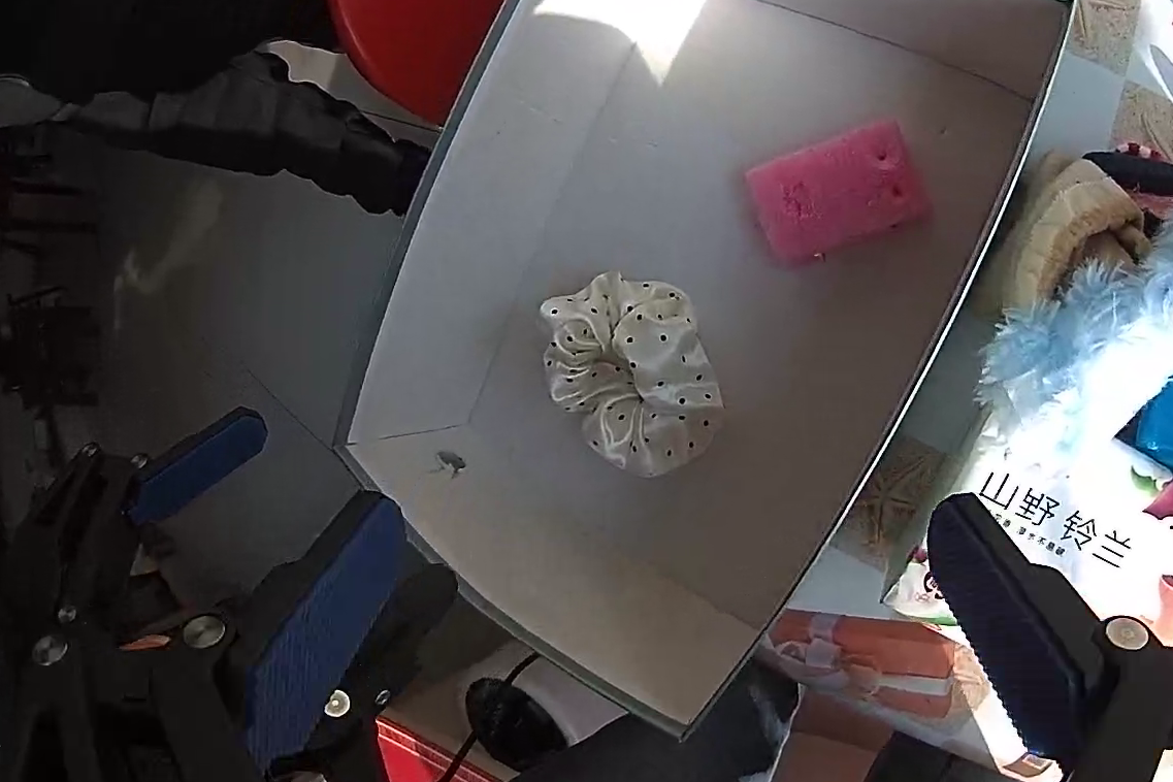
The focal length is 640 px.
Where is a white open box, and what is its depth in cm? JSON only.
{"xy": [494, 188], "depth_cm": 28.2}
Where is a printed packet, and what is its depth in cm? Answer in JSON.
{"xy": [1072, 539], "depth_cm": 17.4}
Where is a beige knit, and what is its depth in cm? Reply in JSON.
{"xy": [1082, 229], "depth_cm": 17.7}
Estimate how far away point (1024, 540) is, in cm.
18.1
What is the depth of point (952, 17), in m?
0.21
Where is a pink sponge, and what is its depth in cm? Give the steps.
Pixel: (837, 190)
Edges: (817, 141), (855, 244)
Size in the image = sqrt((855 - 817)^2 + (244 - 141)^2) = 110 px
True size ≈ 4.6 cm
Distance = focal length * true size / size in the image = 640 * 4.6 / 110 = 26.8 cm
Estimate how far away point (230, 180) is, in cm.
146.6
